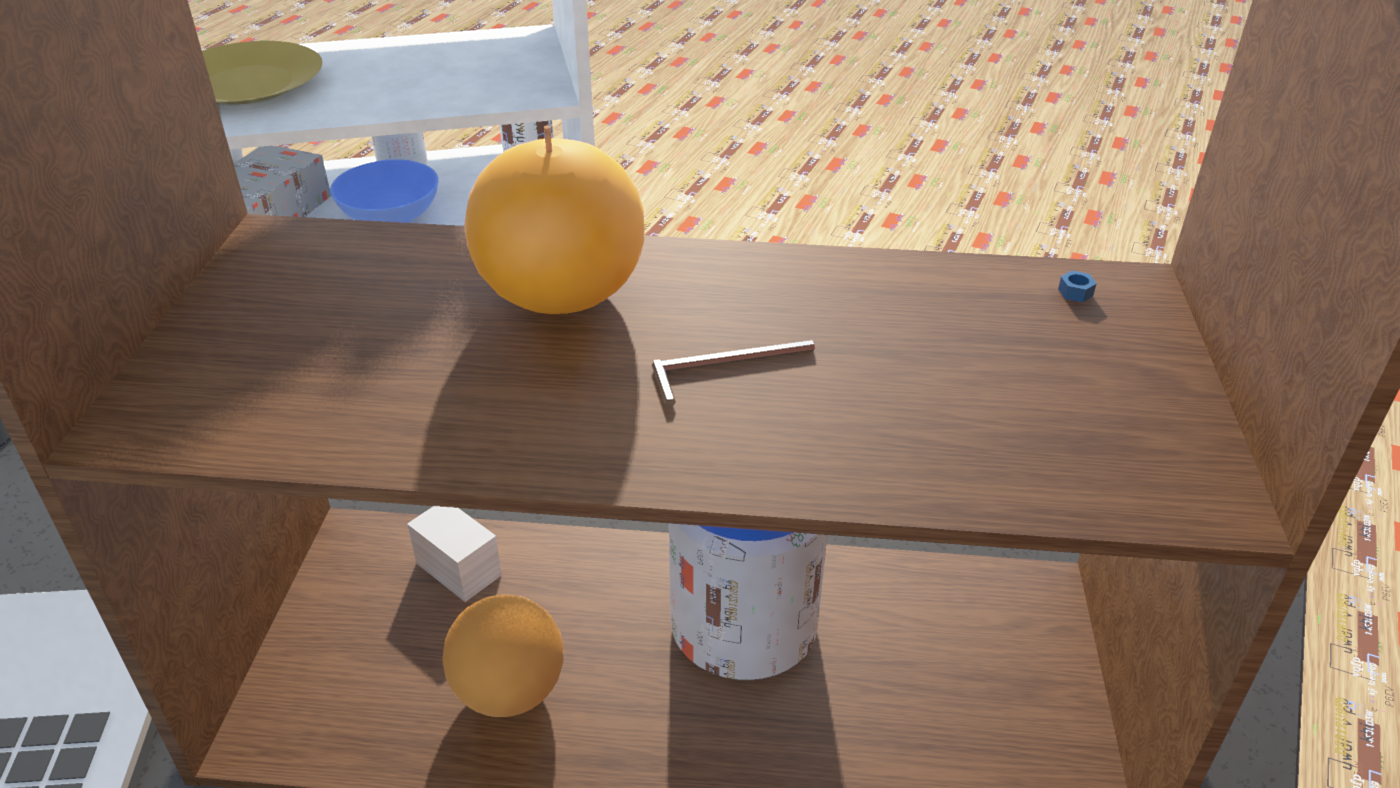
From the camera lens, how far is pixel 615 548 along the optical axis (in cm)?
63.0

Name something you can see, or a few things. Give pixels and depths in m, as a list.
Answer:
- ball [503, 655]: 0.510 m
- hex key [720, 360]: 0.440 m

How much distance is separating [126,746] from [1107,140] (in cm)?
293.0

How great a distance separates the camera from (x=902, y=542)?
2.111ft

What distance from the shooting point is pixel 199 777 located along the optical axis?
20.38 inches

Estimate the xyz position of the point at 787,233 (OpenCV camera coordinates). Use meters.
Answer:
(0.202, -0.371, 2.612)

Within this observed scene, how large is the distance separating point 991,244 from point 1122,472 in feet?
7.46

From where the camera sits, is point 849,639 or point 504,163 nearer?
point 504,163

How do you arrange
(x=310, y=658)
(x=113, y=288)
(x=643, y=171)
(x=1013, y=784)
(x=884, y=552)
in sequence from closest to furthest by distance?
1. (x=113, y=288)
2. (x=1013, y=784)
3. (x=310, y=658)
4. (x=884, y=552)
5. (x=643, y=171)

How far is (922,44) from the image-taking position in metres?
3.50

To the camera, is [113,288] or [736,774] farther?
[736,774]

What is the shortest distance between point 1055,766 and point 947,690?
60 mm

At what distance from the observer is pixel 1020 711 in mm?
547

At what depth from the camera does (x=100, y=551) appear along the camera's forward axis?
0.43 meters

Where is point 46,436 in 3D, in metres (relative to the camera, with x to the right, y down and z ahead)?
(-0.230, 0.015, 0.397)

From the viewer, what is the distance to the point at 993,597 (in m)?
0.60

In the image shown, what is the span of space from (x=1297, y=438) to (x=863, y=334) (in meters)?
0.16

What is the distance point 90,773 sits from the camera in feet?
1.68
